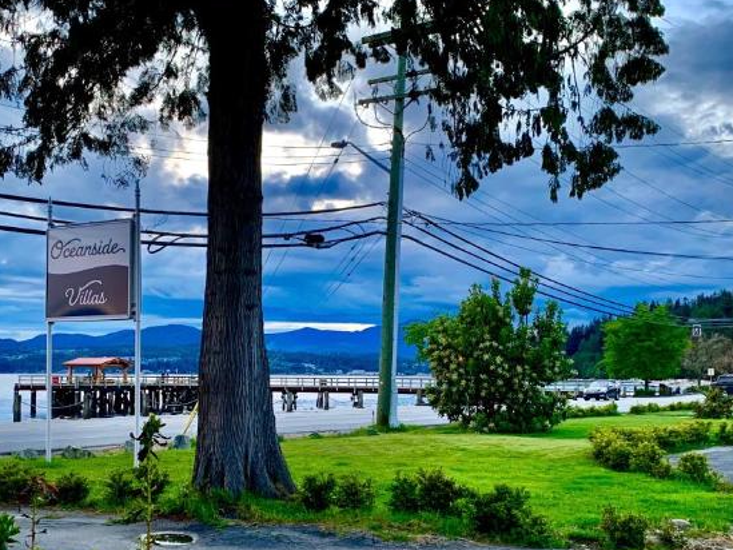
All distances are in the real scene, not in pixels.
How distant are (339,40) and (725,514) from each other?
31.8ft

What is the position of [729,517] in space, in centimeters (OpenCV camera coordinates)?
(539, 360, 1094)

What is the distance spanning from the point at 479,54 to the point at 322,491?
675 centimetres

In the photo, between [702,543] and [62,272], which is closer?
[702,543]

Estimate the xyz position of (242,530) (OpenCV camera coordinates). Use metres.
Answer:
(-1.63, 3.36, 9.61)

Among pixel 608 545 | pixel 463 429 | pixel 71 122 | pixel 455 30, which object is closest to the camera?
pixel 608 545

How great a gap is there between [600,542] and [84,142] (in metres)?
11.3

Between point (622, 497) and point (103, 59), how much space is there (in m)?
11.5

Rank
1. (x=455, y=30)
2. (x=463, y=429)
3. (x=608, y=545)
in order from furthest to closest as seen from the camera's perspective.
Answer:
(x=463, y=429), (x=455, y=30), (x=608, y=545)

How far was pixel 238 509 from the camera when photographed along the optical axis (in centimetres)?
1048

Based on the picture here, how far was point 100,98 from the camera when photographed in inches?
559

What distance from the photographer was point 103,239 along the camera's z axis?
15.8 metres

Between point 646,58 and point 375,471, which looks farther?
point 375,471

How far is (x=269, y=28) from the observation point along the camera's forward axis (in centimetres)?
1344

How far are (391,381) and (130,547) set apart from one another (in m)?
18.7

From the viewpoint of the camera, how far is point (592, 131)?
467 inches

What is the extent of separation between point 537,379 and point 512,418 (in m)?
1.58

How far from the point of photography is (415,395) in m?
66.3

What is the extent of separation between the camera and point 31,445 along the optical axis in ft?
67.5

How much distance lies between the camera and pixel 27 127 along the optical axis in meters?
13.7

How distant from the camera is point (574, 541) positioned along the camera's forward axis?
938 centimetres

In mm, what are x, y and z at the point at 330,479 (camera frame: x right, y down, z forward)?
(-532, 3024, 10864)

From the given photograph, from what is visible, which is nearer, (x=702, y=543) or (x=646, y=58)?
(x=702, y=543)
